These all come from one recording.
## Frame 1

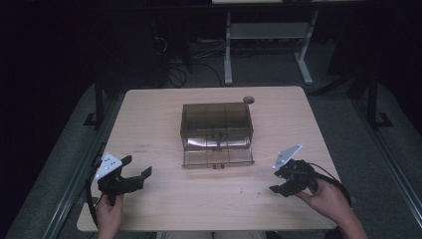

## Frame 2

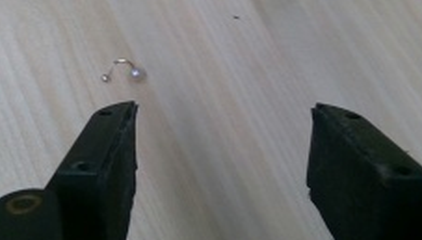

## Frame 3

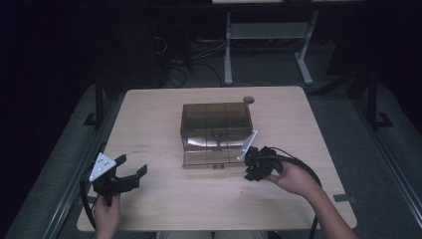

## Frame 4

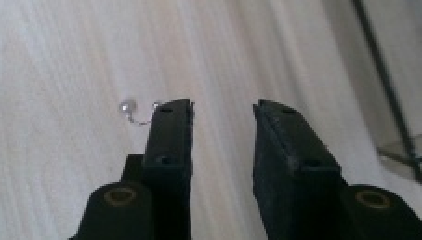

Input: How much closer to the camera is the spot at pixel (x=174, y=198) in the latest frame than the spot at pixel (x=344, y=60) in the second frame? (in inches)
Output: 3.7
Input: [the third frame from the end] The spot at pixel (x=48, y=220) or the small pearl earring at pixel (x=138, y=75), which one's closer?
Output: spot at pixel (x=48, y=220)
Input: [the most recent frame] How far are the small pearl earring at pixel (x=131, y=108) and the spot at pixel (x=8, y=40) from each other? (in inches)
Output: 2.3
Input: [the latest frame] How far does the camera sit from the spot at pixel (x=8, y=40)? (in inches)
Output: 6.2
